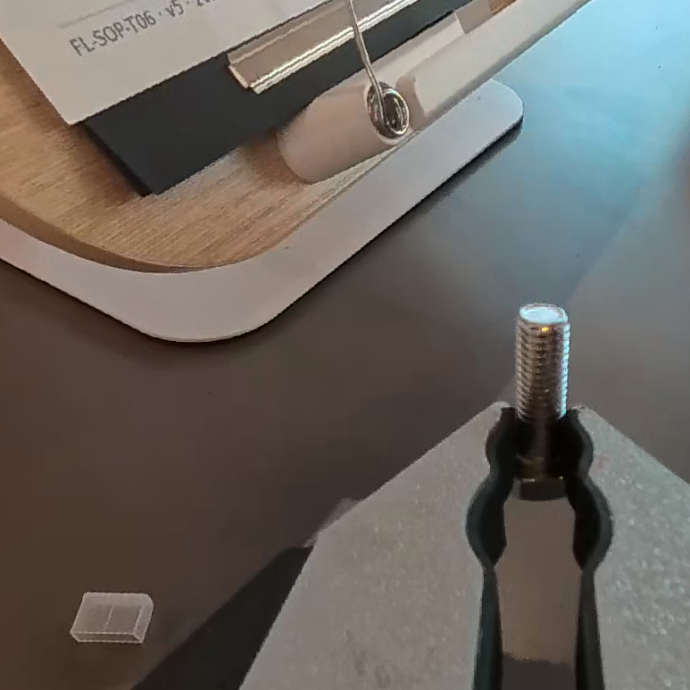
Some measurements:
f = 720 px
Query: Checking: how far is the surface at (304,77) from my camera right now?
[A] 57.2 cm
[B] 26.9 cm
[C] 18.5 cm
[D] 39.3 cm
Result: [C]
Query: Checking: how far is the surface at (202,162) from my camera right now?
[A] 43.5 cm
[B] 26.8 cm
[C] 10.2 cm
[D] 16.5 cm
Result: [D]
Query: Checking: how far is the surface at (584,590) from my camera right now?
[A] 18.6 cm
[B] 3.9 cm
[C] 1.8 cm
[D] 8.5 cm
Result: [D]
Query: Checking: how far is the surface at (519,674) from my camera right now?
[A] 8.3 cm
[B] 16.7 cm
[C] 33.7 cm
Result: [B]
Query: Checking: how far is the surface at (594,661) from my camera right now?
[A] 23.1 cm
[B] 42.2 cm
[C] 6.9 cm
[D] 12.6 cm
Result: [C]
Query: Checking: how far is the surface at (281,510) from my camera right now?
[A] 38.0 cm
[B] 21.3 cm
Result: [B]
